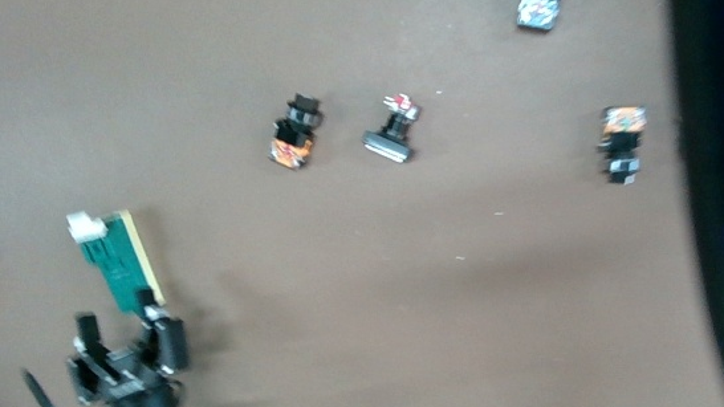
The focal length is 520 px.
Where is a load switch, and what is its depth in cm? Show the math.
Pixel: (121, 260)
Opposite edges: (97, 218), (144, 312)
Span in the image = √((144 - 97)² + (312 - 218)²) = 105 px
Actual span ≈ 12.1 cm
Distance from the camera = focal length × actual span / span in the image = 520 × 12.1 / 105 = 59.9 cm
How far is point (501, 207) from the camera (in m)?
0.566
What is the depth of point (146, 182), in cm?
61.1
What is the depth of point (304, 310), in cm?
63.3
